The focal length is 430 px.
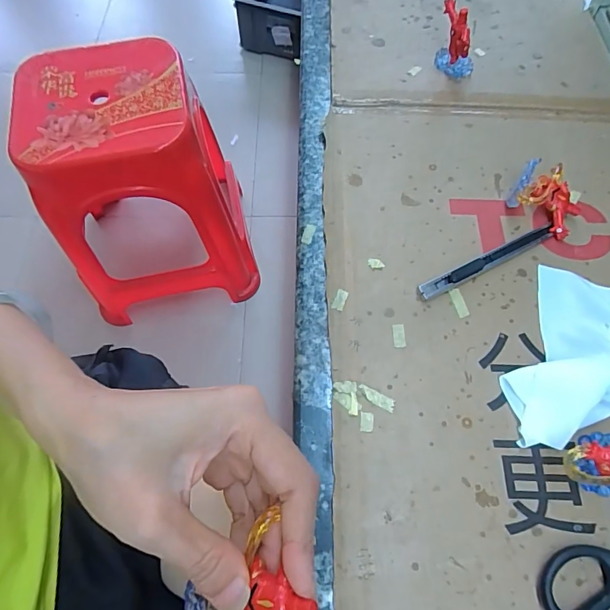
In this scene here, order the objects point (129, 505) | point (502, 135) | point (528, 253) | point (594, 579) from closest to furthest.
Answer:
point (129, 505) → point (594, 579) → point (528, 253) → point (502, 135)

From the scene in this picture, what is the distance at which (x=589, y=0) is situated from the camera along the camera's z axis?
17.25 inches

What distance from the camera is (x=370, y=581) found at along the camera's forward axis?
0.747 feet

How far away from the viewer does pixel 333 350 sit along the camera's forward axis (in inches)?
11.09

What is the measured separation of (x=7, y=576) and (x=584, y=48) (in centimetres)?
63.3

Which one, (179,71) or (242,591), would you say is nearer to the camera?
(242,591)

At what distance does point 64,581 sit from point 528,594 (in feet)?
0.929

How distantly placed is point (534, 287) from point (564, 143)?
14.5 centimetres

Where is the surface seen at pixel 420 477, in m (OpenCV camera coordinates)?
(0.067, 0.099, 0.247)

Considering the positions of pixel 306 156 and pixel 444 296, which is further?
pixel 306 156

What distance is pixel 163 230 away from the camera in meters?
1.276

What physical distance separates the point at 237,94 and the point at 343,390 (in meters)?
1.481

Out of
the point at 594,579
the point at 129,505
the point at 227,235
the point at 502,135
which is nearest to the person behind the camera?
the point at 129,505

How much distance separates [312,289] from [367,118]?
6.54 inches

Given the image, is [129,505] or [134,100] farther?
[134,100]

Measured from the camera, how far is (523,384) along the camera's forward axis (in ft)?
0.869

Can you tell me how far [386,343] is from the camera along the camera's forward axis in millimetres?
282

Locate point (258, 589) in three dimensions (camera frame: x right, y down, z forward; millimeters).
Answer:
(-19, 114, 175)

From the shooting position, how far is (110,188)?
0.739m

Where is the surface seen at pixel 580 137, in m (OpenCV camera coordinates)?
(0.236, -0.144, 0.356)

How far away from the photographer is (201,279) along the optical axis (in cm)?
97.6

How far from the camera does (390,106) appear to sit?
1.201 ft
